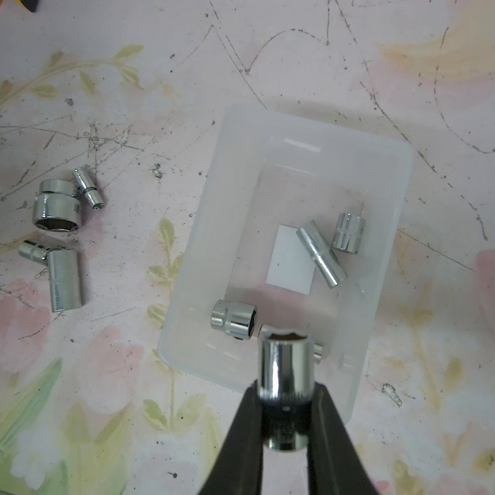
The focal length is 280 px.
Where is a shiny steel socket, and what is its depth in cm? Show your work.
Position in the image: (323, 256)
Edge pixels: (303, 224), (339, 282)
Size in pixels = sqrt((339 - 303)^2 + (282 - 224)^2) = 68 px
Actual size: about 4.8 cm
Depth = focal length * actual size / size in pixels = 280 * 4.8 / 68 = 19.8 cm
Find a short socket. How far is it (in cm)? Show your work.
Position in the image: (56, 203)
Edge pixels: (56, 180), (56, 231)
Size in pixels = 231 - 180 = 51 px
Actual size: about 3.9 cm
Depth = focal length * actual size / size in pixels = 280 * 3.9 / 51 = 21.4 cm
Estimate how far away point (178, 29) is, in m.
0.253
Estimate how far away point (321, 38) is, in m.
0.238
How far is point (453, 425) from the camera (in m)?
0.200
